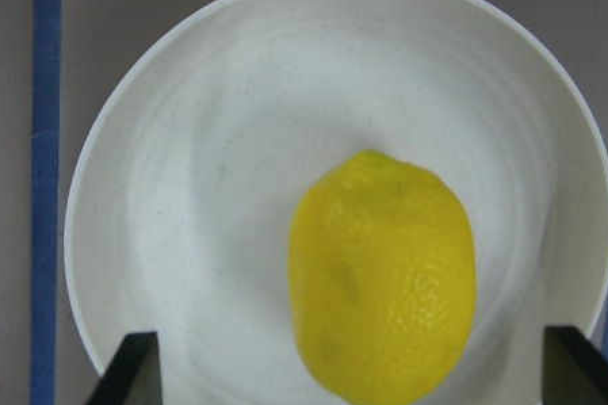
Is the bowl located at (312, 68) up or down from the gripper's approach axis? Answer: Up.
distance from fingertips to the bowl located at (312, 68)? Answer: About 10.7 centimeters.
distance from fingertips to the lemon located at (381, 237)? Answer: About 3.6 centimeters.
